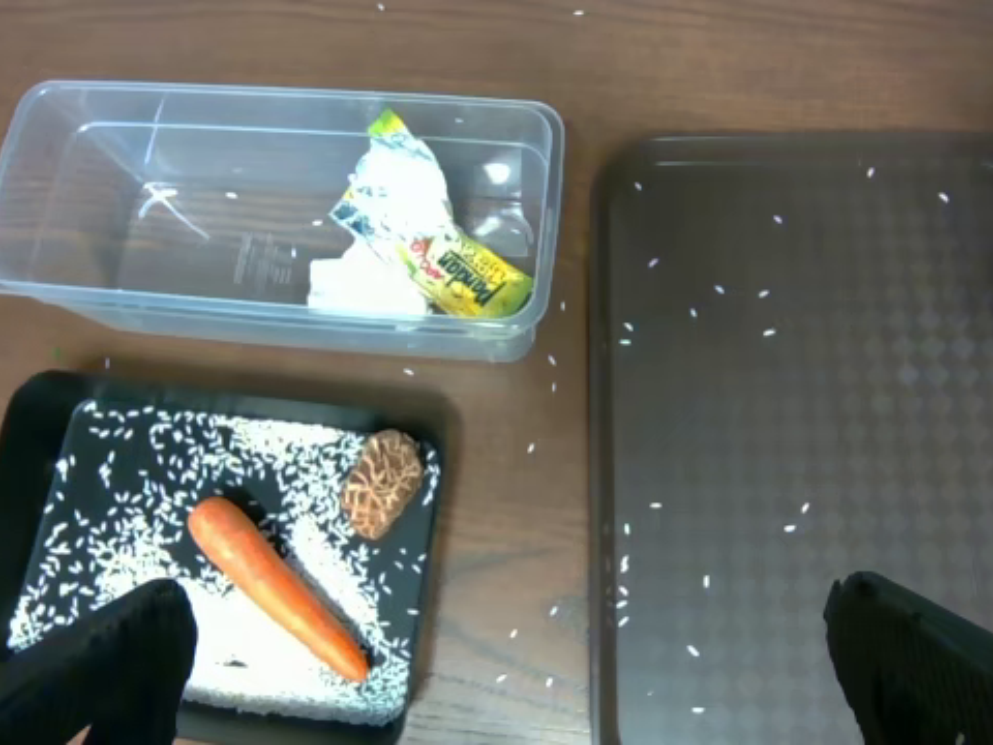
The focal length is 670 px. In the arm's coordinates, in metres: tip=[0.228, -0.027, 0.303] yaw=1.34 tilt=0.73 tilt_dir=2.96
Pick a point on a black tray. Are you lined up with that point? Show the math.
Black tray: at (17, 487)
Going straight down, the gripper lands at: (532, 572)
Gap right in the image ≈ -0.316 m
Gap up in the image ≈ 0.045 m
Image right, in the arm's axes = (cos(yaw), sin(yaw)) = (cos(1.34), sin(1.34)) = (0.229, 0.973)
Image up, in the arm's axes = (-sin(yaw), cos(yaw)) = (-0.973, 0.229)
Move = gap right · image right + gap up · image up = -0.316 · (0.229, 0.973) + 0.045 · (-0.973, 0.229) = (-0.116, -0.297) m
New position = tip + move = (0.228, -0.027) + (-0.116, -0.297) = (0.112, -0.324) m
Distance to move = √((-0.116)² + (-0.297)²) = 0.319 m
Lined up (within 0.02 m)? 0.319 ≥ 0.02, so no
